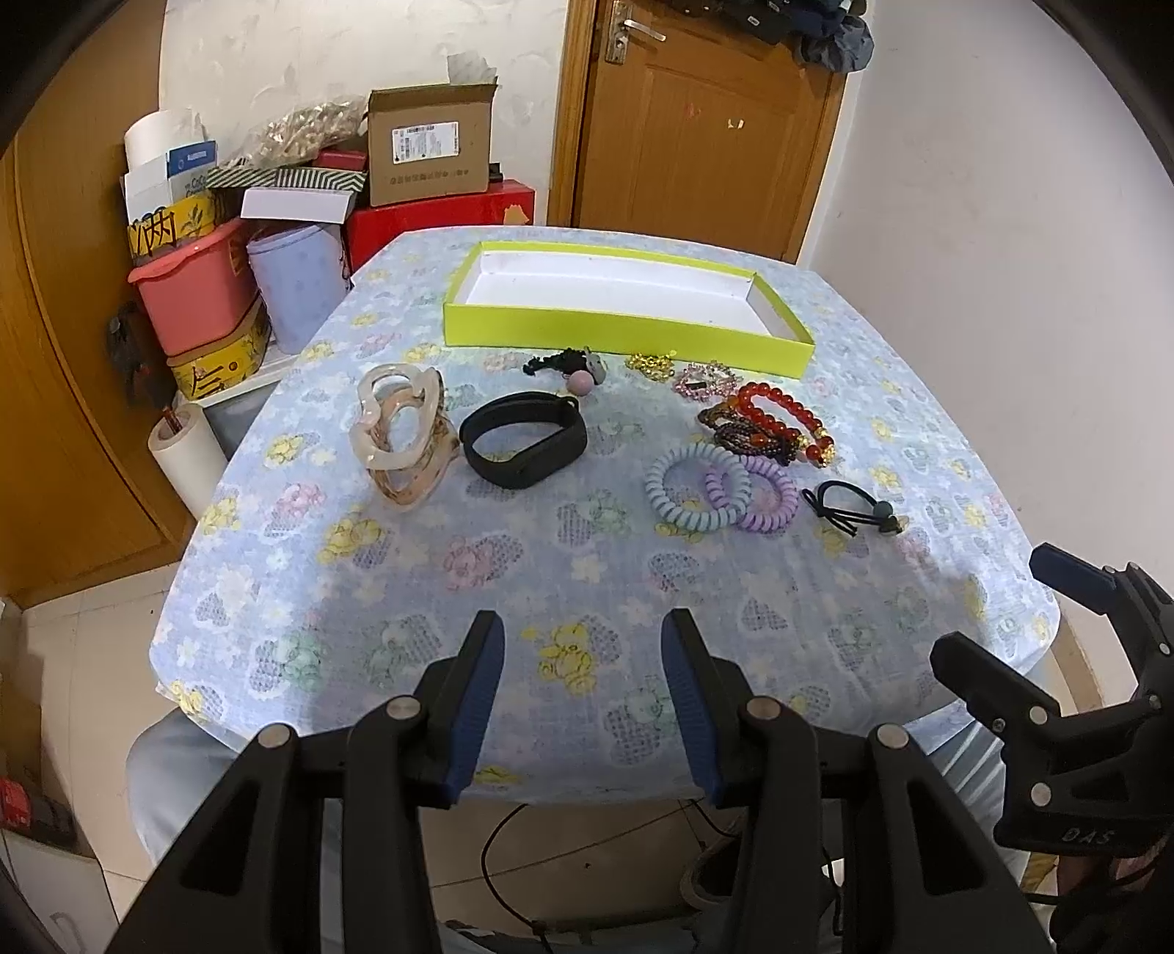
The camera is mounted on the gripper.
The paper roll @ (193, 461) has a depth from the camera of 599mm.
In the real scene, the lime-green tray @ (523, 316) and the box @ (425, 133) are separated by 699mm, point to point.
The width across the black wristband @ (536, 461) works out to 63mm.
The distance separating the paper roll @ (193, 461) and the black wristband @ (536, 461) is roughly 792mm.
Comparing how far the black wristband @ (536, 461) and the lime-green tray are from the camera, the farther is the lime-green tray.
